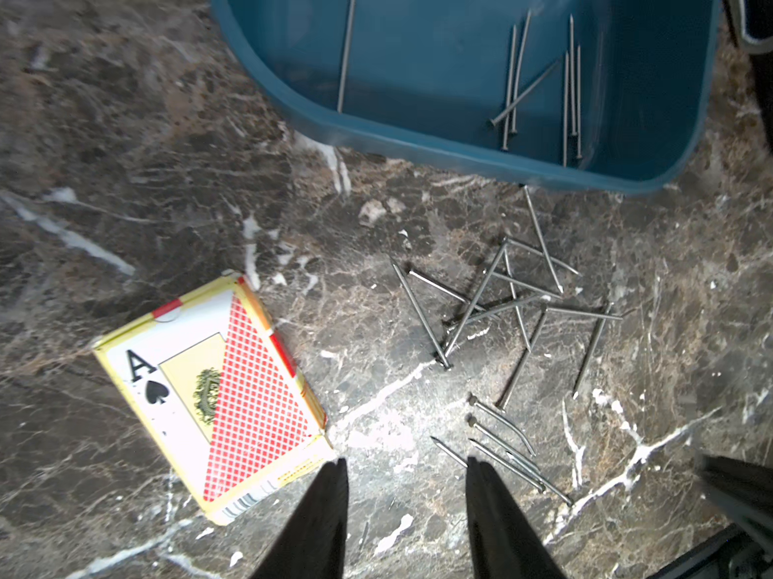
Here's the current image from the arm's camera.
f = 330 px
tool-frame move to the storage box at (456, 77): right by 0.03 m, up by 0.10 m, forward by 0.17 m
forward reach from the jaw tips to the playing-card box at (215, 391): 0.06 m
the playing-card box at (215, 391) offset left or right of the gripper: left by 0.09 m
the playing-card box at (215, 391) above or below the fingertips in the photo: above
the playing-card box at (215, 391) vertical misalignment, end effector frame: down by 0.03 m
